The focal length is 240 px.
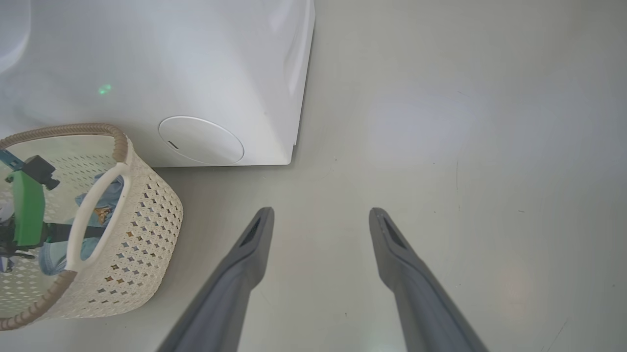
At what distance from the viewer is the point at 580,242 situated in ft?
0.761

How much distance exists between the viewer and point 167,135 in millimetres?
289

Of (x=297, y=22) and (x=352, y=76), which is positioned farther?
(x=352, y=76)

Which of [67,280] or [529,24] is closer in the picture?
[67,280]

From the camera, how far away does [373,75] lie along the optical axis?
1.401 ft

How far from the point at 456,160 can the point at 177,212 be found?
37.1 cm

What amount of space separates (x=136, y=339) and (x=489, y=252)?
394 millimetres

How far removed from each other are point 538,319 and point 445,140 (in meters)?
0.219

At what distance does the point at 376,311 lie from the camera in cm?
23.1

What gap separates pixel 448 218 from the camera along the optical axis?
0.270 m

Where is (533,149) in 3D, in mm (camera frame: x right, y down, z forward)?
(277, -34, 298)

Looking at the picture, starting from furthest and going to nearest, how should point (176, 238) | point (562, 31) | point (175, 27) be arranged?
point (562, 31) → point (176, 238) → point (175, 27)

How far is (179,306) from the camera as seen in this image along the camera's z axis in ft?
0.881

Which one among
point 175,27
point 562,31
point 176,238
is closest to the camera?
point 175,27

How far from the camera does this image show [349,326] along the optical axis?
0.746ft

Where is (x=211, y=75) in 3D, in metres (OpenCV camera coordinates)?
(-0.092, -0.089, 0.209)

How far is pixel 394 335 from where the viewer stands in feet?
0.712

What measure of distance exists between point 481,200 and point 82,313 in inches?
16.58

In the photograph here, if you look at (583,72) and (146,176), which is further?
(583,72)

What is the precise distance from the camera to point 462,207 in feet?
0.901

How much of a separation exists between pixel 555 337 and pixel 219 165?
40.4cm

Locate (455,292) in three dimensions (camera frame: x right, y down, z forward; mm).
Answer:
(135, 113, 229)

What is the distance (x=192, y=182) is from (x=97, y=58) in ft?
0.654
